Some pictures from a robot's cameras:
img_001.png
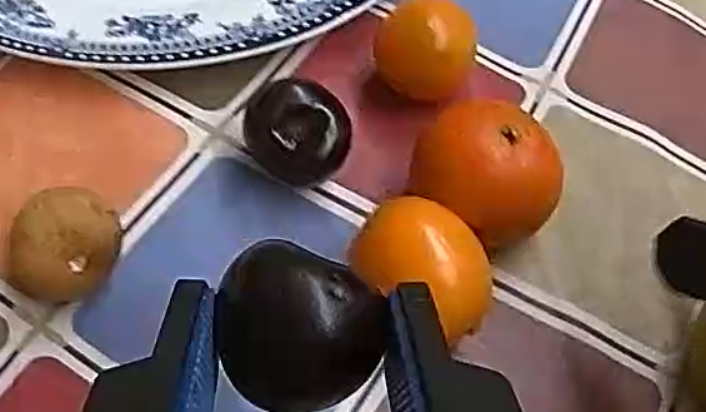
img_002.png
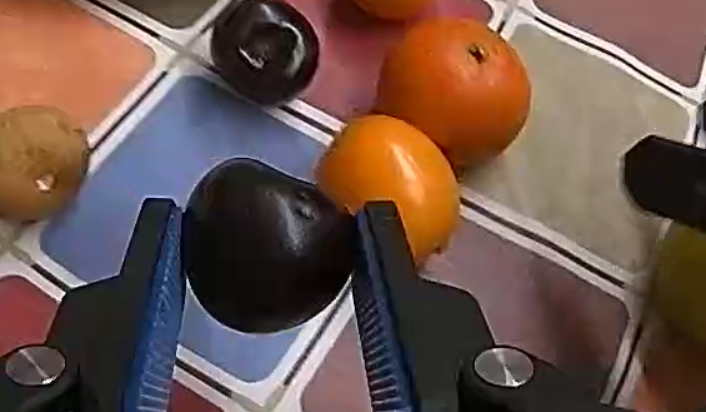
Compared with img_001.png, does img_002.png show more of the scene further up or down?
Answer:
down
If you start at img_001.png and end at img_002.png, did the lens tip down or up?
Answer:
down
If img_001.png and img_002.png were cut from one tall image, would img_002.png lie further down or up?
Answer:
down
